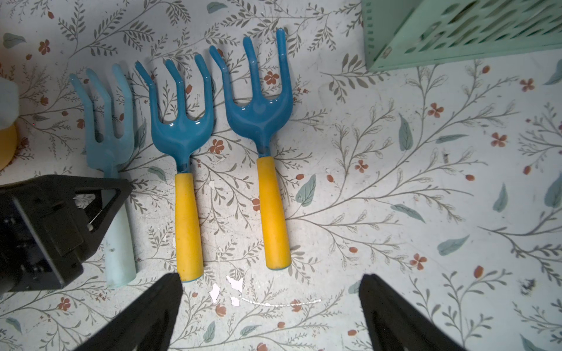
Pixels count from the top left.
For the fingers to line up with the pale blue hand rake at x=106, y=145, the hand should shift 20 cm to the left.
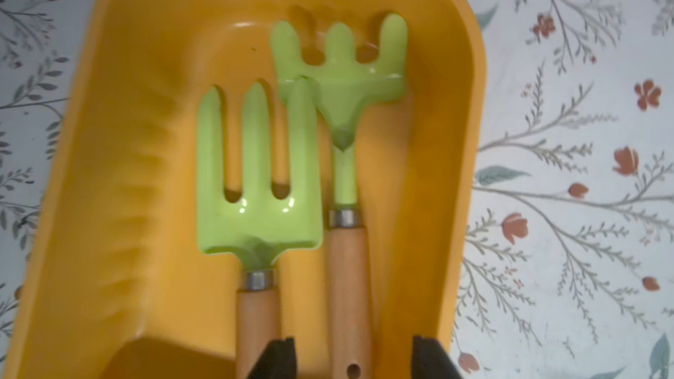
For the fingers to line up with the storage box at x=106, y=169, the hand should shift 11 cm to the left.
